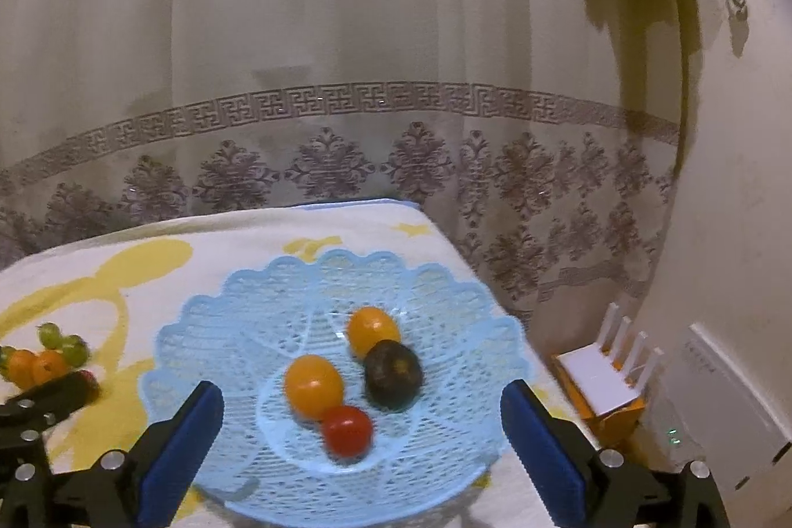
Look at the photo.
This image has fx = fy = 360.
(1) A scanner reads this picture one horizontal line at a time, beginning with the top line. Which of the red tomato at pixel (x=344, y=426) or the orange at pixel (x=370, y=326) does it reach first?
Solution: The orange
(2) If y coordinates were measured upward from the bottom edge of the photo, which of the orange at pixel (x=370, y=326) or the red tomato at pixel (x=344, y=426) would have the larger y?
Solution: The orange
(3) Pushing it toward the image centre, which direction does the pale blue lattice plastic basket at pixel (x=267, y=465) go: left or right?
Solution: Right
